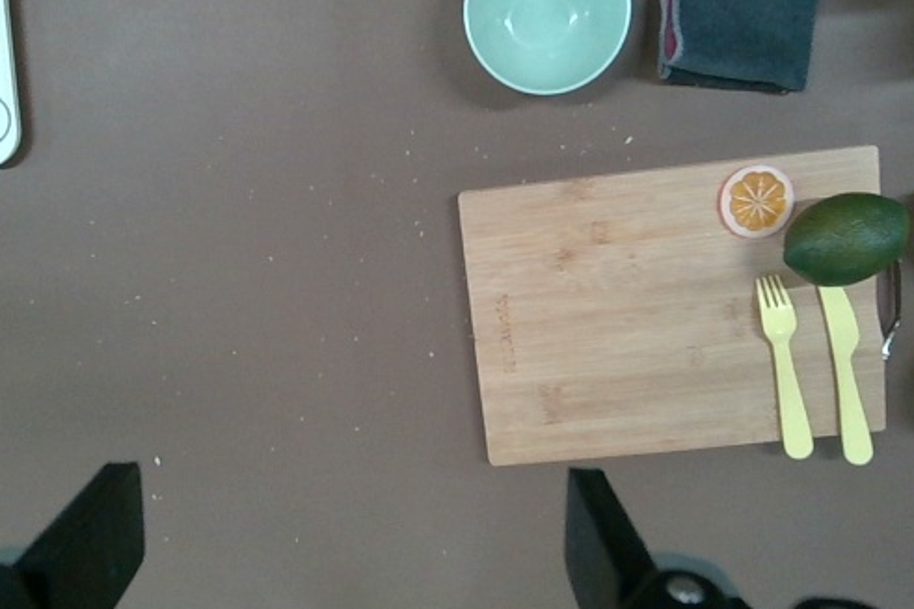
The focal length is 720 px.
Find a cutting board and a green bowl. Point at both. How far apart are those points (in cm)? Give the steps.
Cutting board: pixel (620, 345), depth ≈ 59.4 cm
Green bowl: pixel (546, 10), depth ≈ 55.6 cm
Gap in the image plane ≈ 27.4 cm
Depth gap = 59.4 - 55.6 = 3.8 cm
Distance = √(gap in the image plane² + depth gap²) = √(27.4² + 3.8²) = 27.7 cm
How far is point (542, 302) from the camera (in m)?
0.59
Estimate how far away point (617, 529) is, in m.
0.12
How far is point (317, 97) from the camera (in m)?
0.59
